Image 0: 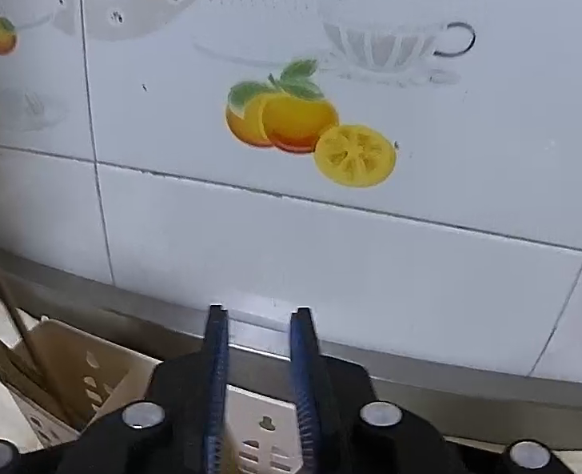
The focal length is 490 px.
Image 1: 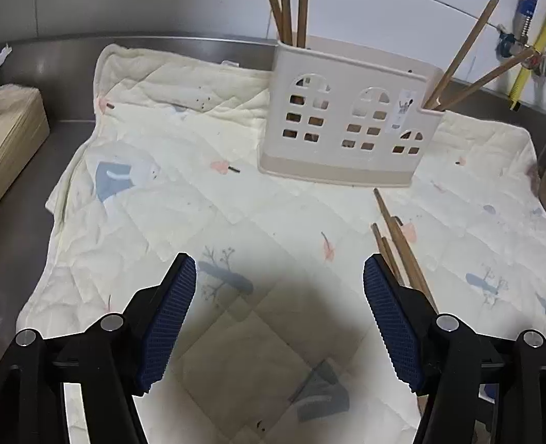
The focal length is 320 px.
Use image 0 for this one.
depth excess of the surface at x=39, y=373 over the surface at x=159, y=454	8.1 inches
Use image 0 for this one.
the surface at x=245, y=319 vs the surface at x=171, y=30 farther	The surface at x=245, y=319
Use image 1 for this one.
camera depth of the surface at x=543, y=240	13.1 inches
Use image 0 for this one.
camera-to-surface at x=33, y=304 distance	14.7 inches
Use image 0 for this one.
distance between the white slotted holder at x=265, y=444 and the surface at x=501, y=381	6.7 inches
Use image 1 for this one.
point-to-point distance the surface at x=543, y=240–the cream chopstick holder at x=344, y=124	13.6 inches
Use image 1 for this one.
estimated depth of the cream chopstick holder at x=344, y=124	11.6 inches
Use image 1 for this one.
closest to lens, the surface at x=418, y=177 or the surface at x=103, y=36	The surface at x=103, y=36
